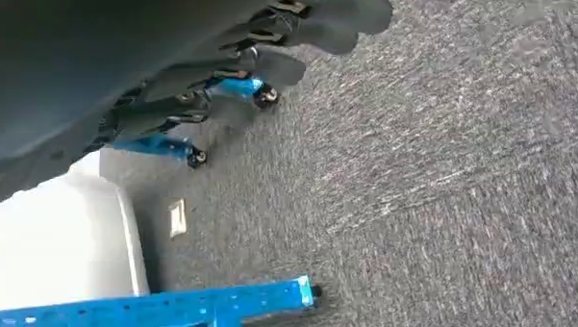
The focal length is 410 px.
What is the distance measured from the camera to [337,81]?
0.56 meters

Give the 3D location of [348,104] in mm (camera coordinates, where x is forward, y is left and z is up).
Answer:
(546, -79, 78)

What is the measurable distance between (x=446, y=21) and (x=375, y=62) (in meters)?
0.10

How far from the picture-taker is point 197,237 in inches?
32.63

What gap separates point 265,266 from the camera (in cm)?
67.1

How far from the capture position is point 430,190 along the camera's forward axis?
0.46 m

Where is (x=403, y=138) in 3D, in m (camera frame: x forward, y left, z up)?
(0.484, -0.135, 0.030)

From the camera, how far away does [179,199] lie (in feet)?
2.89

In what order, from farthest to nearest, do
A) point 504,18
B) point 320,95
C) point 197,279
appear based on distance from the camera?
point 197,279 → point 320,95 → point 504,18

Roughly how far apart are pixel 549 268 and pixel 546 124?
0.13 meters

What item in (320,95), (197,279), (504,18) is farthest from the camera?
(197,279)

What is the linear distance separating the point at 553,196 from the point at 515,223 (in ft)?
0.14

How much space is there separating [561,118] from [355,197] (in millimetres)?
249

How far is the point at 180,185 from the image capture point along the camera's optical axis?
87.5 cm

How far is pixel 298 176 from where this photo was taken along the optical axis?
2.015ft

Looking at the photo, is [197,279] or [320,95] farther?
[197,279]

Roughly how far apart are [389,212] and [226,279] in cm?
38.4

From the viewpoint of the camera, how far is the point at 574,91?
35.6 centimetres

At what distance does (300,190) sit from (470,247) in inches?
10.22

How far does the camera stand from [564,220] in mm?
360

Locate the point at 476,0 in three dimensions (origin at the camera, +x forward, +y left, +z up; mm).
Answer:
(420, -194, 168)

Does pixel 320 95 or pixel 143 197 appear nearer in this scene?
pixel 320 95

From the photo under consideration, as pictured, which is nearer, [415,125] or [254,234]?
[415,125]
